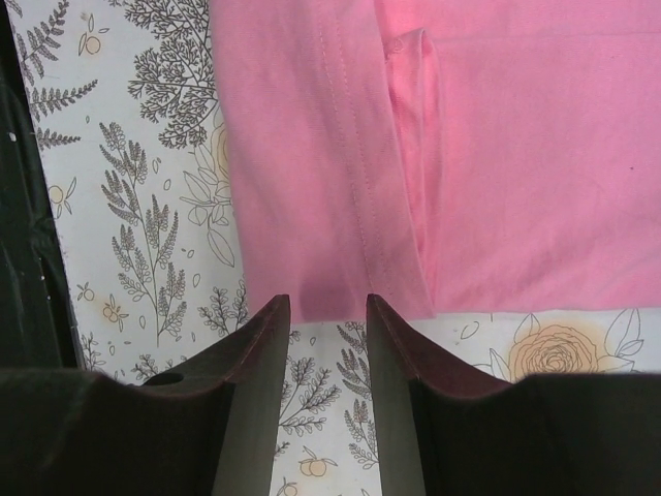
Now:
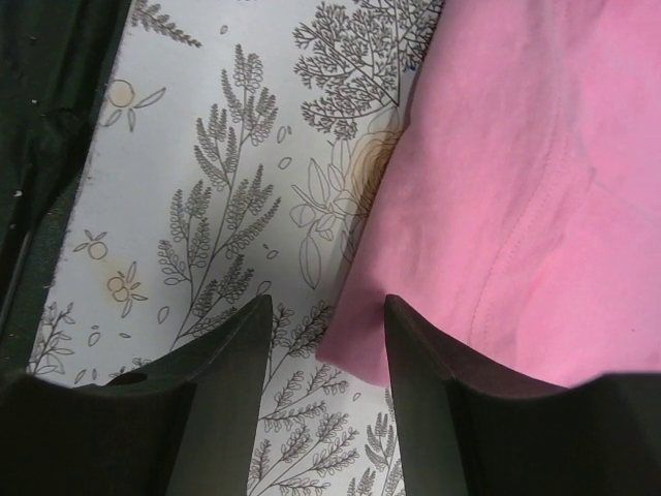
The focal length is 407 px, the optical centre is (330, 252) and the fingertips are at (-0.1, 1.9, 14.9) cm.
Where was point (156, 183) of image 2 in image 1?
[98, 239]
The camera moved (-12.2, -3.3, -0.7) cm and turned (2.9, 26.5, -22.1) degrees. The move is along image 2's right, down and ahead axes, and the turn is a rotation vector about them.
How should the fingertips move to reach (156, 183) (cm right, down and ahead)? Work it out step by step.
In image 1: (98, 239)
Lens distortion: small
Corrected for the turn = (98, 239) rotated by (-2.9, -26.5, 22.1) degrees = (-229, 77)
Parallax in x = -229 - 156 = -385 px
Pixels from centre = -229 - 330 = -559 px
Depth = (focal length · move right - pixels from centre · move ahead) / parallax = (407 · (-12.2) - (-559) · (-0.7)) / (-385) = (-4965.4 - 391.3) / (-385) = -5356.7 / (-385) = 13.9 cm
Right of the camera = (x - centre x) · depth / focal length = (156 - 330) · 13.9 / 407 = -5.9 cm
Down from the camera = (y - centre y) · depth / focal length = (183 - 252) · 13.9 / 407 = -2.4 cm
Offset = (right, down, depth) - fingertips = (-5.9, -2.4, 13.9) - (-0.1, 1.9, 14.9) = (-5.8, -4.3, -1.0) cm
Between the fingers? no
